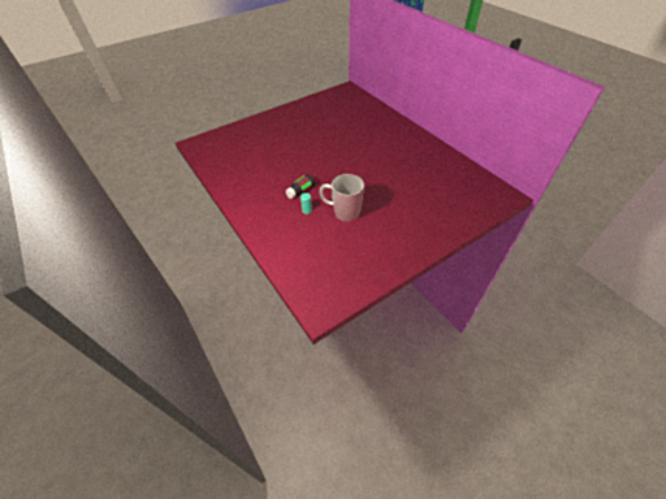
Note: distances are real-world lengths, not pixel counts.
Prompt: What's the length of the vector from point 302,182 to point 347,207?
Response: around 19.6 cm

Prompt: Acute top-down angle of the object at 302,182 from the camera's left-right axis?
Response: around 46 deg

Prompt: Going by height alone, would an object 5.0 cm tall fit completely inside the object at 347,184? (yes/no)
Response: yes

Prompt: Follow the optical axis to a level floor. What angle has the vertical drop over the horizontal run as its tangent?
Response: around 51 deg

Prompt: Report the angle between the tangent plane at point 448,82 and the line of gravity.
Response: around 0 deg

